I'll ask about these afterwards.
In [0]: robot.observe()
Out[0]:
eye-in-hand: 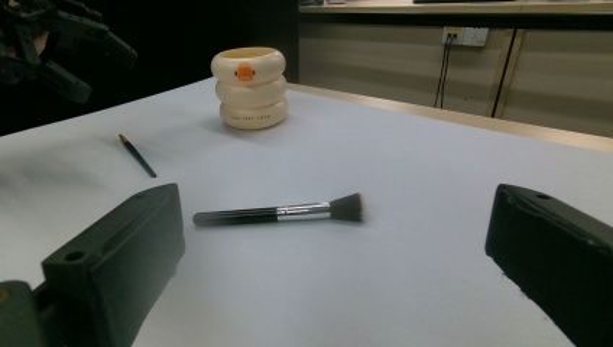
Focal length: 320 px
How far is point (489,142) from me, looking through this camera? It's about 38.0 centimetres away.
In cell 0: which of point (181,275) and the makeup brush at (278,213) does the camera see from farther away It's the makeup brush at (278,213).
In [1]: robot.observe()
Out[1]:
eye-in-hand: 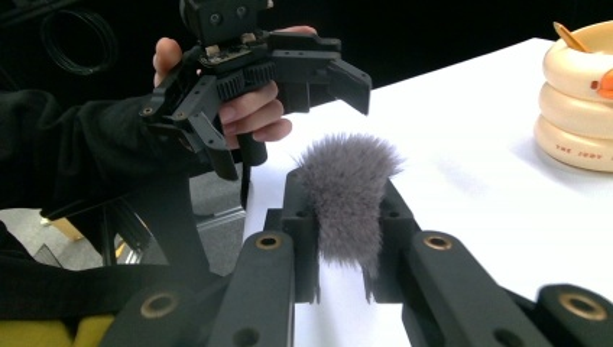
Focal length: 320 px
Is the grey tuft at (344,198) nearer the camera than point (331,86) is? Yes
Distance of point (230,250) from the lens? It's 129.4 centimetres away.
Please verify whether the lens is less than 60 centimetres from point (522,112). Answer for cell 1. Yes
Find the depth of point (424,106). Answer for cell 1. Somewhere near 44.7 centimetres.
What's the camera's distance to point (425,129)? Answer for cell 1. About 39.7 centimetres from the camera.
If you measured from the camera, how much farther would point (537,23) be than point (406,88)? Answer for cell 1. About 32.2 centimetres further away.
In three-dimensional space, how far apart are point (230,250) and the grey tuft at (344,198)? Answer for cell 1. Best guess: 129.4 centimetres.
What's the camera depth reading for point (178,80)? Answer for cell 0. Point (178,80) sits about 101.9 centimetres away.
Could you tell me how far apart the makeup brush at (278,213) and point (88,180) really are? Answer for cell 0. About 23.9 centimetres.
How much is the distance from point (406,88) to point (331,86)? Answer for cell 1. Around 33.1 centimetres, point to point.
